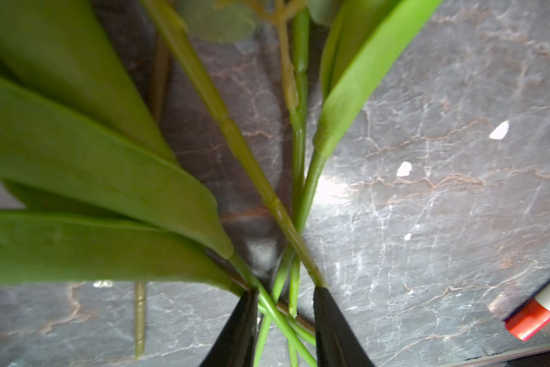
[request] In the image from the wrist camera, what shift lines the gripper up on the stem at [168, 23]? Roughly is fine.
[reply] 3cm to the left and 10cm up.
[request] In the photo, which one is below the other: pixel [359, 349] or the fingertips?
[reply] Pixel [359, 349].
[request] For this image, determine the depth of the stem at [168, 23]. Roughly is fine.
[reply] 5cm.
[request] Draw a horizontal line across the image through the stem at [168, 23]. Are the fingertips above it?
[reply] No.
